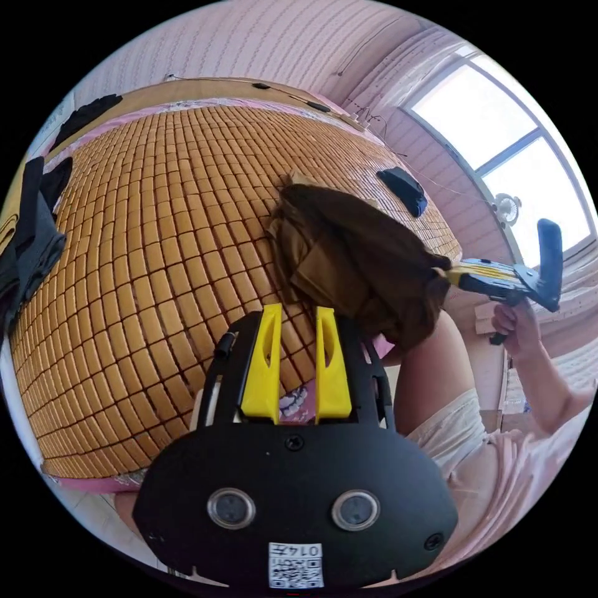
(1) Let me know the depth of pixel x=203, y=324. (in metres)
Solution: 0.161
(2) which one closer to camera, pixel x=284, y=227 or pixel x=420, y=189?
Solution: pixel x=284, y=227
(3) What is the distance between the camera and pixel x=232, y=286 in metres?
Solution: 0.185
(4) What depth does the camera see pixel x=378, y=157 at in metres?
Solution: 0.544
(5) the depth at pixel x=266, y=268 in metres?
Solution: 0.207
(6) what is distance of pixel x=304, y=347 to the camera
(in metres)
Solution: 0.201
